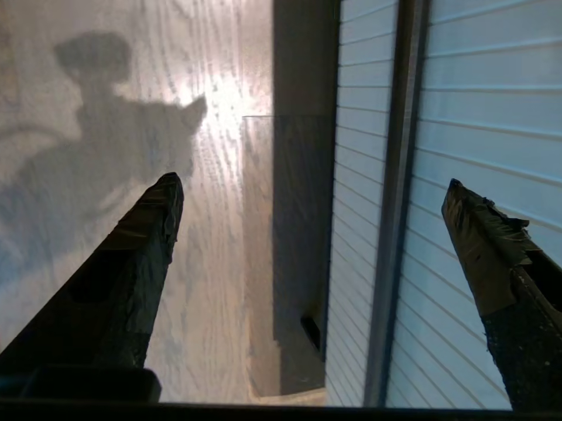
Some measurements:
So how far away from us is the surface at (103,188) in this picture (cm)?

Maybe 50.0 cm.

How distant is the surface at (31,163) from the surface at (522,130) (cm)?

About 51.1 cm, straight-line.

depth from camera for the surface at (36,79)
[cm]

It's 44.6 cm away.

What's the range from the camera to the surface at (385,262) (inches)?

12.3 in.

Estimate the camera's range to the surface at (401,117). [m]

I'd say 0.269 m.

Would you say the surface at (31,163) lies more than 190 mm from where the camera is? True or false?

True.

